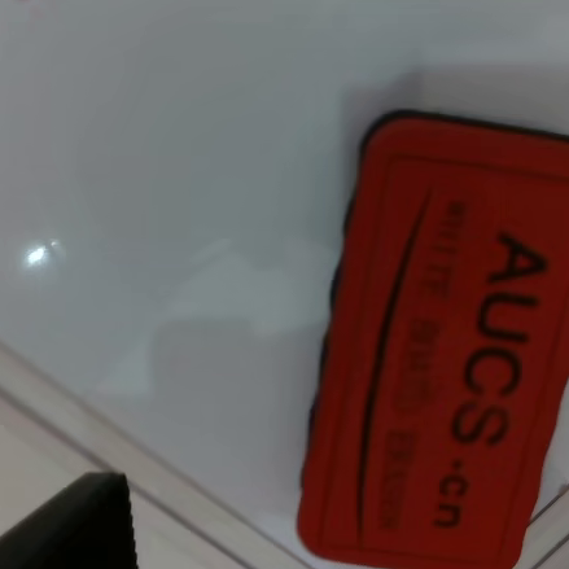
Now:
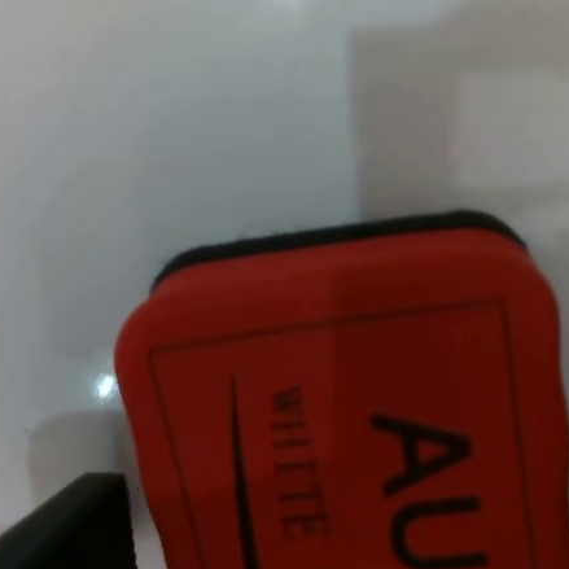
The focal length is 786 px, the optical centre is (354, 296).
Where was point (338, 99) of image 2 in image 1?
[543, 58]
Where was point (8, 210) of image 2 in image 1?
[314, 61]
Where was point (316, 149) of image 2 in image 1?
[518, 84]
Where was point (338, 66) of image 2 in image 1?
[551, 39]
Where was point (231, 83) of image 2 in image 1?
[484, 28]
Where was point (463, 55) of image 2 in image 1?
out of view
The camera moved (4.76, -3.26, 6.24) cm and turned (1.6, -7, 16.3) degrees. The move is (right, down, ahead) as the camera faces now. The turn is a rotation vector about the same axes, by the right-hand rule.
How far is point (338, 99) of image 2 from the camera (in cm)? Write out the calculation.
Same point in image 1: (543, 58)
Lens distortion: small
With the camera's turn undone = (543, 58) rotated by (-1.6, 7, -16.3) degrees = (570, 16)
Disparity in x = 570 - 338 = 232 px
Pixels from centre = 570 - 354 = 216 px
Depth = (focal length * move right - pixels from centre * move ahead) / disparity = (786 * 4.76 - 216 * 6.24) / 232 = (3741.36 - 1347.84) / 232 = 2393.52 / 232 = 10.3 cm
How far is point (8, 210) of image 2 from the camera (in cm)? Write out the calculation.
Same point in image 1: (314, 61)
Lens distortion: small
With the camera's turn undone = (314, 61) rotated by (-1.6, 7, -16.3) degrees = (348, 92)
Disparity in x = 348 - 8 = 340 px
Pixels from centre = 348 - 354 = -6 px
Depth = (focal length * move right - pixels from centre * move ahead) / disparity = (786 * 4.76 - (-6) * 6.24) / 340 = (3741.36 - (-37.44)) / 340 = 3778.8 / 340 = 11.1 cm
